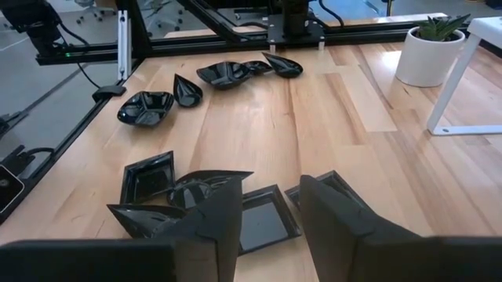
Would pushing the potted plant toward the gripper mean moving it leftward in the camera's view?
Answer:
yes
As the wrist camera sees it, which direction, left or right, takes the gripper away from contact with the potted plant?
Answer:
left
